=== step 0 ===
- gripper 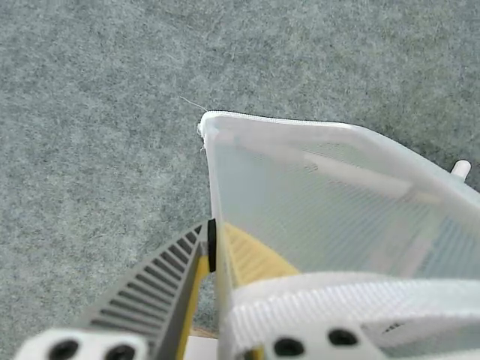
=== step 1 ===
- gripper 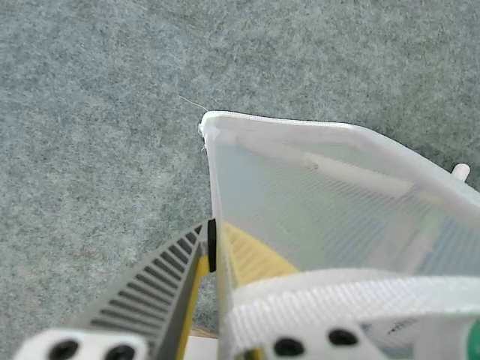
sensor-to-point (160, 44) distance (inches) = 9.7
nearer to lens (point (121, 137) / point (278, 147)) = point (278, 147)
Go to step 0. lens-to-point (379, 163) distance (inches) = 7.9
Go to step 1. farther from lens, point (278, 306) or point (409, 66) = point (409, 66)
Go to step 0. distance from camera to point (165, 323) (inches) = 2.5
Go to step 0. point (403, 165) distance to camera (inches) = 8.0
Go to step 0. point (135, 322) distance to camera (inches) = 2.5
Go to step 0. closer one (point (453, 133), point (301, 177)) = point (301, 177)
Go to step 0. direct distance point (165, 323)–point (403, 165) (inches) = 7.2
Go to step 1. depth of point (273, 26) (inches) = 9.9
